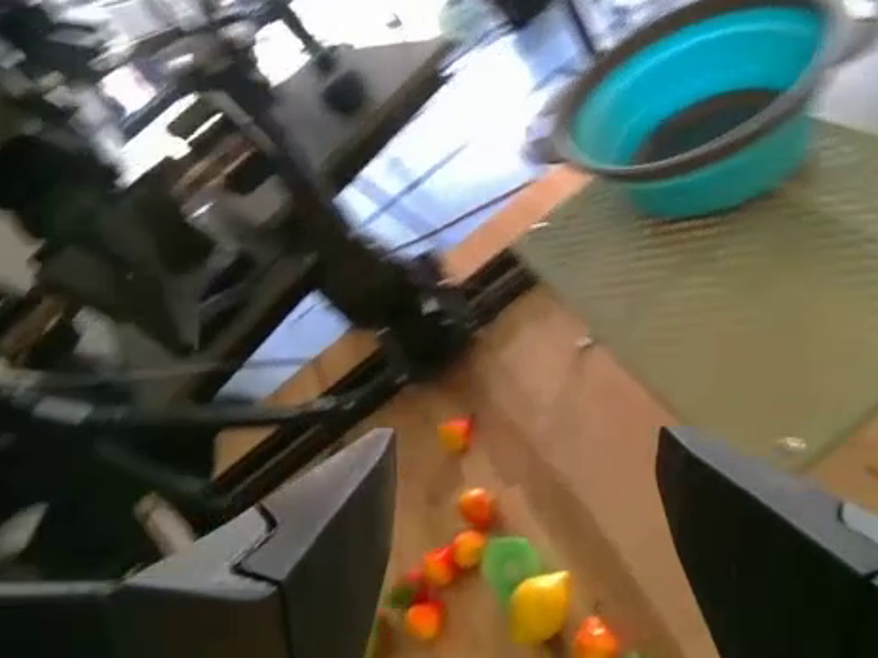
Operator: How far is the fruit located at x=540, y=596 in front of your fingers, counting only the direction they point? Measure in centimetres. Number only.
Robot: 27.2
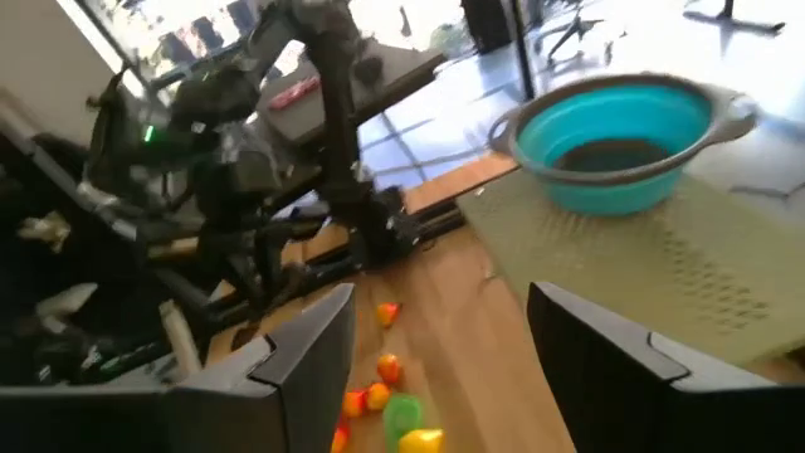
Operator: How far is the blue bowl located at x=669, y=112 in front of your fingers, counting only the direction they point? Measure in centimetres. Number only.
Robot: 35.7
